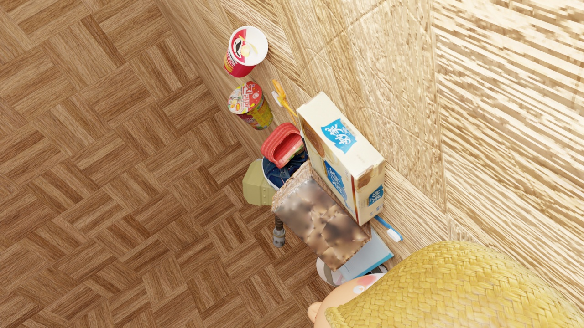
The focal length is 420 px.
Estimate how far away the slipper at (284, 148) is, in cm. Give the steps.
Edge pixels: (298, 129), (268, 160)
True size across the view ≈ 10.3 cm
Size in pixels = √((298 − 268)² + (160 − 129)²) = 43 px
Depth = focal length × true size / size in pixels = 420 × 10.3 / 43 = 100.6 cm
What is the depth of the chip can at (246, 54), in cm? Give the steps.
Edge pixels: (245, 25), (245, 76)
True size across the view ≈ 10.2 cm
Size in pixels = 76 − 25 = 51 px
Depth = focal length × true size / size in pixels = 420 × 10.2 / 51 = 84.0 cm
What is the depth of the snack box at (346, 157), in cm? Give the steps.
Edge pixels: (300, 106), (382, 208)
True size across the view ≈ 21.7 cm
Size in pixels = √((382 − 300)² + (208 − 106)²) = 131 px
Depth = focal length × true size / size in pixels = 420 × 21.7 / 131 = 69.6 cm
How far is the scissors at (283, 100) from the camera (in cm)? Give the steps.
Edge pixels: (272, 79), (297, 127)
True size across the view ≈ 12.0 cm
Size in pixels = √((297 − 272)² + (127 − 79)²) = 54 px
Depth = focal length × true size / size in pixels = 420 × 12.0 / 54 = 93.3 cm
